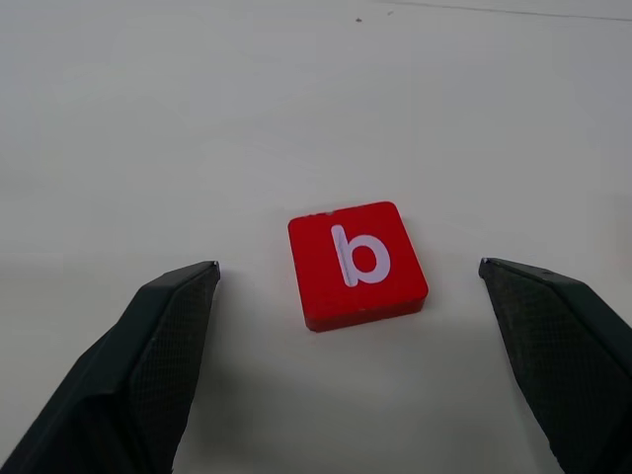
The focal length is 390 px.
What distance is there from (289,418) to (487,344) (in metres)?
0.05

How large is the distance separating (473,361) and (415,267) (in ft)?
0.09

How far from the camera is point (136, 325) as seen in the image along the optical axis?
66 millimetres

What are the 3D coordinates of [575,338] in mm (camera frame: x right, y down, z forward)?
(46, 18, 67)

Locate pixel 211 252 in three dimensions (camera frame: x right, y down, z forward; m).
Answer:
(-0.030, 0.005, 0.119)

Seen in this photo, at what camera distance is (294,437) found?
9.1 cm

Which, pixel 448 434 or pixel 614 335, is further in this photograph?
pixel 448 434

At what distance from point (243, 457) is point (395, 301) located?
0.167 ft

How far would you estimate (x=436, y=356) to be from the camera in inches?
3.98

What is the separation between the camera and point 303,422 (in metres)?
0.09

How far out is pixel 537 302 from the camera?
0.08 meters

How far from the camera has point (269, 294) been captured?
11.2 centimetres

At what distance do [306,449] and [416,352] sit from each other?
3.7 centimetres

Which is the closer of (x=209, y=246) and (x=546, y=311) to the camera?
(x=546, y=311)

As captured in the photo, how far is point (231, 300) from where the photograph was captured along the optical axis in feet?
0.36

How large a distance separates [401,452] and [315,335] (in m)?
0.04

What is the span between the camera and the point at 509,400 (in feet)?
0.30

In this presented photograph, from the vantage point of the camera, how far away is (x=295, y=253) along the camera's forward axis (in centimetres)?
10.5

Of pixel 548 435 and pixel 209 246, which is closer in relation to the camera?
pixel 548 435

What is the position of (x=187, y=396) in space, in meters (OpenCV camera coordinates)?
(-0.025, 0.032, 0.077)

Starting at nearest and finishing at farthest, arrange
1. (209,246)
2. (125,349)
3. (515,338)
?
(125,349), (515,338), (209,246)

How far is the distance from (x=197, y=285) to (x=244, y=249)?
1.46 inches

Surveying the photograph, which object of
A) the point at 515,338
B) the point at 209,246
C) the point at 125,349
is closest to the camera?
the point at 125,349
